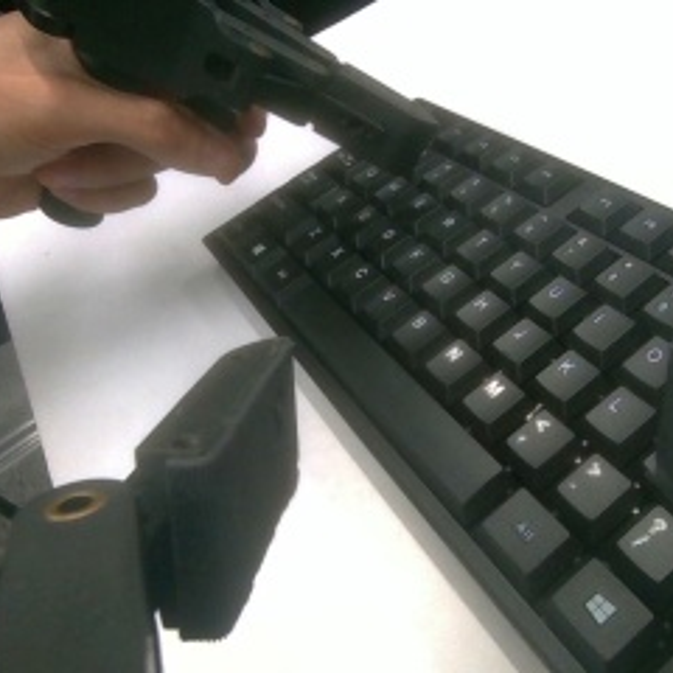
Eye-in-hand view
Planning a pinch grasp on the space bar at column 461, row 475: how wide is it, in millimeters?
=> Somewhere near 18mm.
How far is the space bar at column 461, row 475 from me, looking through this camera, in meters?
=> Roughly 0.160m from the viewpoint.
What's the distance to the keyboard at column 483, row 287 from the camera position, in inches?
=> The camera is 8.2in from the keyboard at column 483, row 287.
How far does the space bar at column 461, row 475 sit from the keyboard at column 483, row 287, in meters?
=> Around 0.073m.
